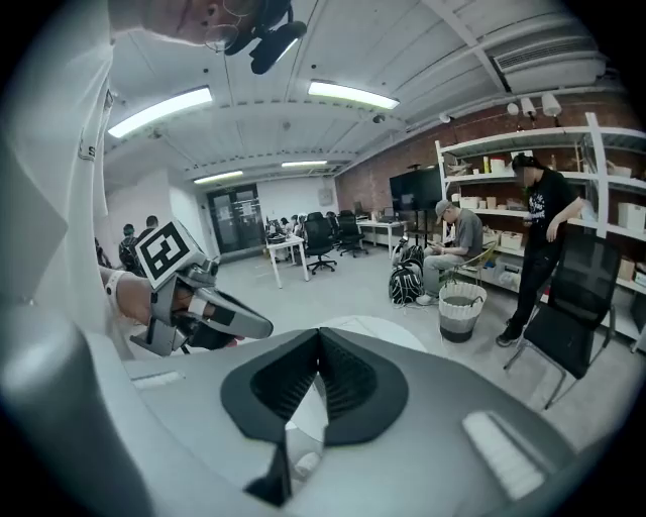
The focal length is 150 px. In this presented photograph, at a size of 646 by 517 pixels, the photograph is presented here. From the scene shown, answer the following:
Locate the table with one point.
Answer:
(389,331)

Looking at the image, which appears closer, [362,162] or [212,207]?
[362,162]

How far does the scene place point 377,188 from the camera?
3.840 meters

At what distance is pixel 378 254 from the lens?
11.698ft

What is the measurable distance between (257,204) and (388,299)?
482.5 cm

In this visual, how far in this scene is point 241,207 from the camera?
4.752 metres

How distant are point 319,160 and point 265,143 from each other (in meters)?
1.431

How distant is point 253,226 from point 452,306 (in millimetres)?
5408

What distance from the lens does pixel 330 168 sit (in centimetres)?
485.3

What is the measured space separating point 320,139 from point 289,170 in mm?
1550

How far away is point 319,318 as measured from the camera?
172.8 centimetres

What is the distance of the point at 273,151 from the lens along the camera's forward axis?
3.370 metres

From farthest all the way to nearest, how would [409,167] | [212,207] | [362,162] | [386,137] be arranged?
1. [212,207]
2. [362,162]
3. [386,137]
4. [409,167]

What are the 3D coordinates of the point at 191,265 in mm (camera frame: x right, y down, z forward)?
(-157, 14, 152)

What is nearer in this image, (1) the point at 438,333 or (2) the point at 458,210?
(1) the point at 438,333

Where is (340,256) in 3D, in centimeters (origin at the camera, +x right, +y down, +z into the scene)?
(49.2, 8.2, 385.9)

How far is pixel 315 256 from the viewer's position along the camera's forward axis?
409.8 cm

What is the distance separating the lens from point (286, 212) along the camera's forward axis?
504.5 centimetres
